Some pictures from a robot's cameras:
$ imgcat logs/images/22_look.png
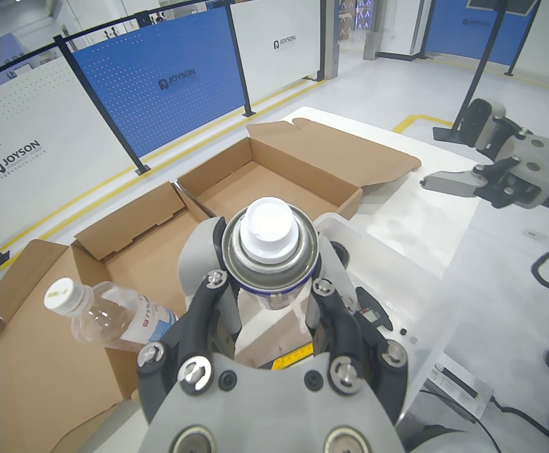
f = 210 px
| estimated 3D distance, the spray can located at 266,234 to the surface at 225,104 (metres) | 2.81 |
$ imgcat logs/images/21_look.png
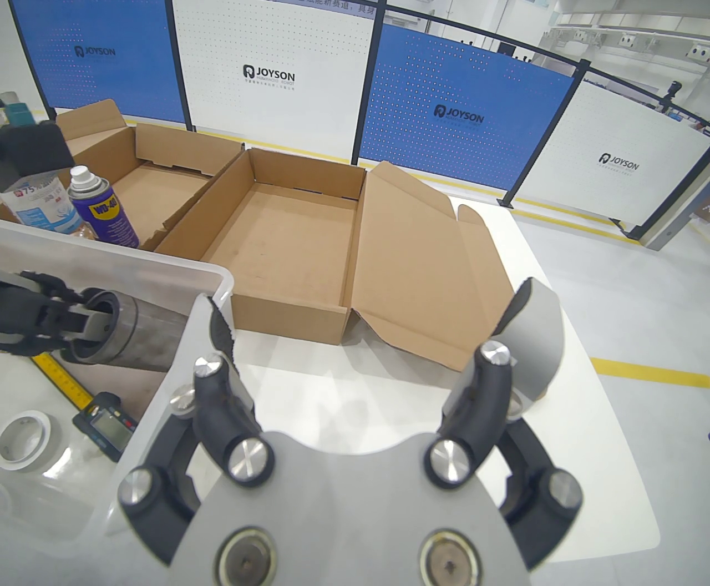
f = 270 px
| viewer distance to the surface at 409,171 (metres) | 2.40 |
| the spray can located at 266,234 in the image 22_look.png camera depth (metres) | 0.09 |
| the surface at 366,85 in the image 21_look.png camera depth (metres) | 1.94 |
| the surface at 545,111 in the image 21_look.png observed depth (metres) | 1.89 |
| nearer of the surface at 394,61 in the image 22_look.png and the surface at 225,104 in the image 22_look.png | surface at 225,104 in the image 22_look.png |
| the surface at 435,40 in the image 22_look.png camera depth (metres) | 2.93 |
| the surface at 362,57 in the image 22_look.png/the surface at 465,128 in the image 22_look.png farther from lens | surface at 362,57 in the image 22_look.png |
